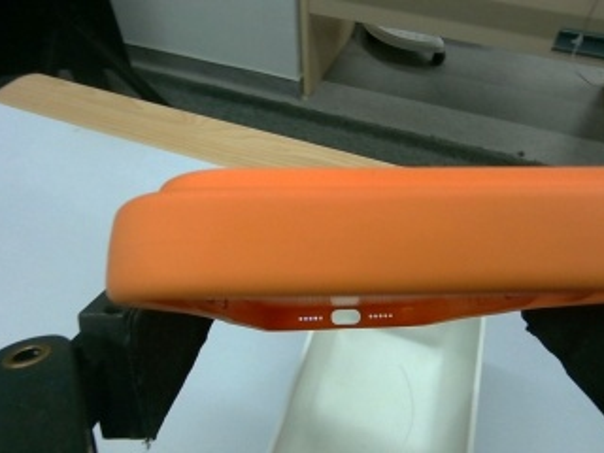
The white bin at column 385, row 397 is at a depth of 0.30 m.
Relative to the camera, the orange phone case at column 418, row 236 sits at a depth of 0.05 m.
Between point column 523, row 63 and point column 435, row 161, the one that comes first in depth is point column 435, row 161.
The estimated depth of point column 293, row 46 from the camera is 1.46 m.
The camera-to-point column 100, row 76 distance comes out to 1.56 m.
